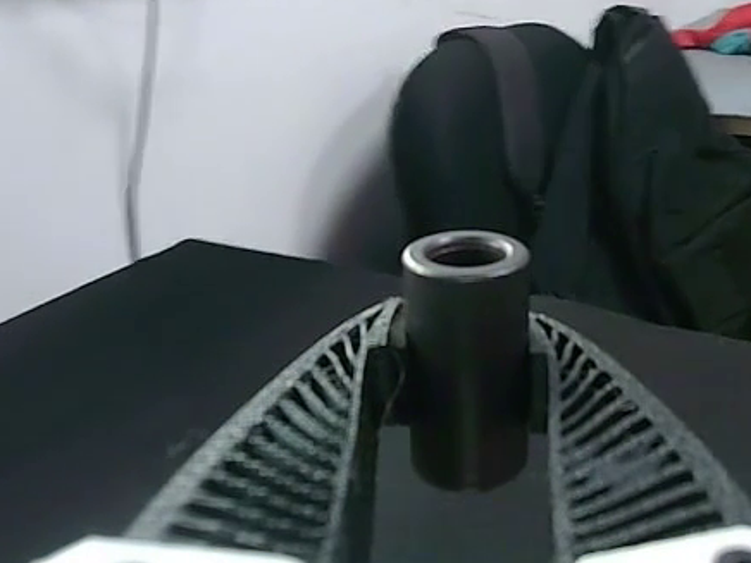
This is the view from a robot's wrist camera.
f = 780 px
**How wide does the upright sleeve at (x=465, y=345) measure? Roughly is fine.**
2 centimeters

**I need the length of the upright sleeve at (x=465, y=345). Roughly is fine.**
4 centimeters

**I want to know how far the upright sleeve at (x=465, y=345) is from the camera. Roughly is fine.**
12 centimeters

